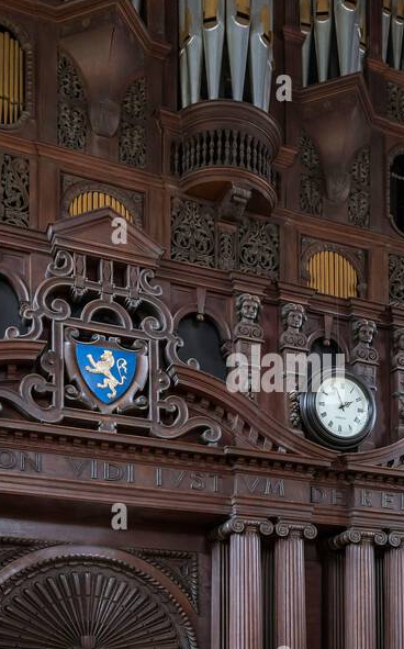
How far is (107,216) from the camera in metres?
7.34

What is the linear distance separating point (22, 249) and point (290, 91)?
3.20 meters

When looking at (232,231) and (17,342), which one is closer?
(17,342)

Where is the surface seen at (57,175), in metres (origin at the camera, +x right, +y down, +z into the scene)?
(-1.09, -1.13, 8.31)

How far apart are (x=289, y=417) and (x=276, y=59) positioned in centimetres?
332

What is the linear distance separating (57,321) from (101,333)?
1.02ft

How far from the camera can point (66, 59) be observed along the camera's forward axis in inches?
339

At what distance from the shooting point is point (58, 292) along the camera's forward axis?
719 centimetres

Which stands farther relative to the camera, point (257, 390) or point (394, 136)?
point (394, 136)

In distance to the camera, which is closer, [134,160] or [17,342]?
[17,342]

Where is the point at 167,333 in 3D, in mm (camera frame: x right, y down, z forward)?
(-236, 66, 7366)

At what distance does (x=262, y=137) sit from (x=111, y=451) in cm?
294

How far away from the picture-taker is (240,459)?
735cm

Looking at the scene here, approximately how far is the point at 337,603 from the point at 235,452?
1524 millimetres

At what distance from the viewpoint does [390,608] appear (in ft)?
25.4

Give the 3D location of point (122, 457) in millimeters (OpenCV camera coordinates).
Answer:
(-528, 887, 7027)

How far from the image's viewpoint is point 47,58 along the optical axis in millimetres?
8504

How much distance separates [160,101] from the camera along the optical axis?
28.8 feet

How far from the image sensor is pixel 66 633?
7.11m

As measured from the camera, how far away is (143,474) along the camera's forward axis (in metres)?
7.08

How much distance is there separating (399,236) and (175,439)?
337 cm
